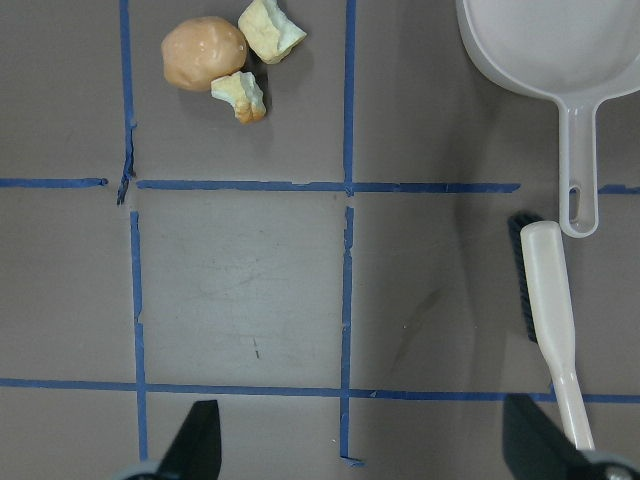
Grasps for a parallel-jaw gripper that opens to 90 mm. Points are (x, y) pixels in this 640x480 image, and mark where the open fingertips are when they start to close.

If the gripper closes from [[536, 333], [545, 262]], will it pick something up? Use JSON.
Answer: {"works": false, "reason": "too_narrow"}

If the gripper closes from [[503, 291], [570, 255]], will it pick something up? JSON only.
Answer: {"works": false, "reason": "off_balance"}

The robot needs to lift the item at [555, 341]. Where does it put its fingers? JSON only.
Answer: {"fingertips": [[512, 334], [576, 297]]}

